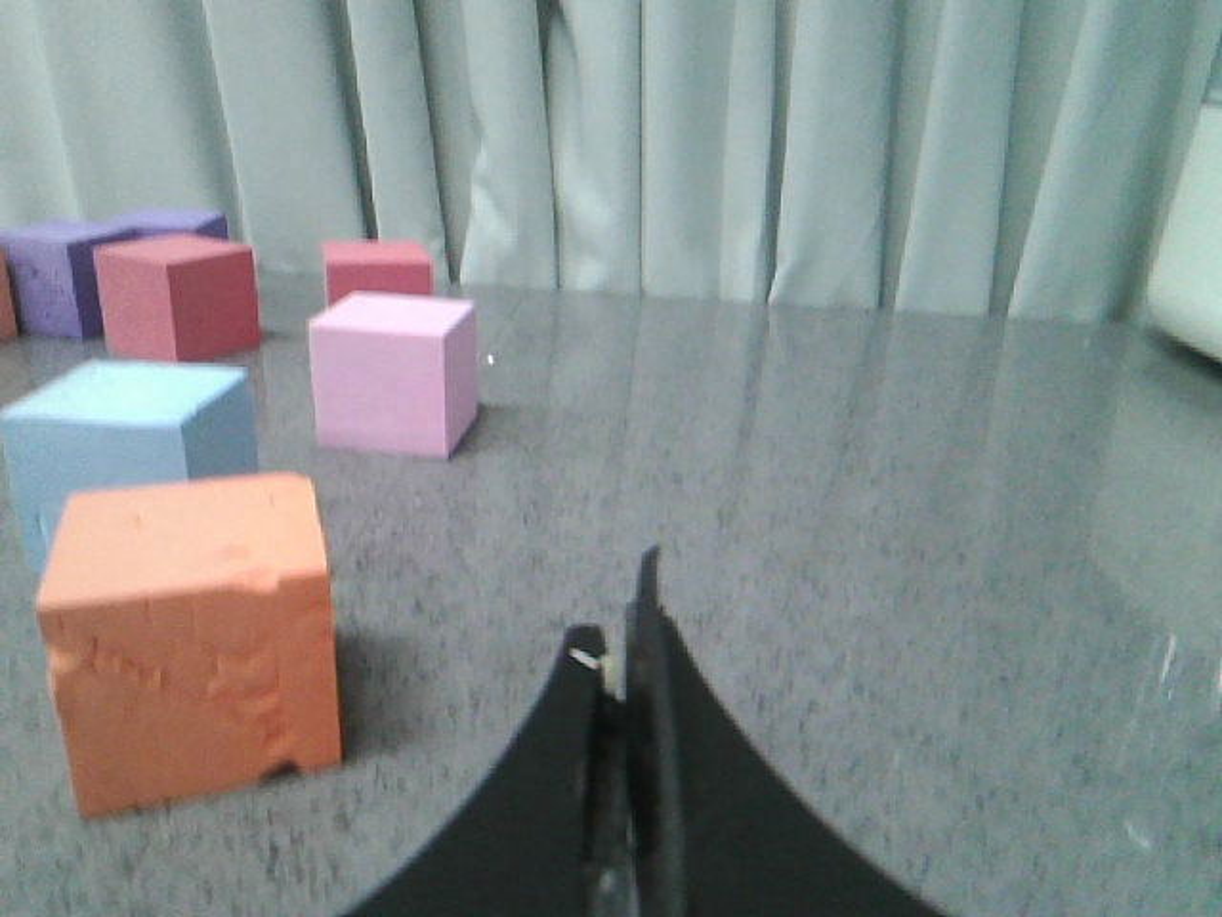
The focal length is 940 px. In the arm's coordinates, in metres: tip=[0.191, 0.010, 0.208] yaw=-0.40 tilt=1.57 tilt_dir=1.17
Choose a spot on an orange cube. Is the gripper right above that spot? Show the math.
Orange cube: at (184, 597)
Going straight down, the gripper lands: below the image
Offset right in the image ≈ -0.103 m
Offset up in the image ≈ 0.097 m
Image right, in the arm's axes = (cos(yaw), sin(yaw)) = (cos(-0.40), sin(-0.40)) = (0.921, -0.389)
Image up, in the arm's axes = (-sin(yaw), cos(yaw)) = (0.389, 0.921)
Move = offset right × image right + offset up × image up = -0.103 × (0.921, -0.389) + 0.097 × (0.389, 0.921) = (-0.057, 0.129) m
Target = tip + move = (0.191, 0.010) + (-0.057, 0.129) = (0.134, 0.139) m
Length of the move = √((-0.057)² + 0.129²) = 0.141 m
Lined up (within 0.02 m)? 0.141 ≥ 0.02, so no
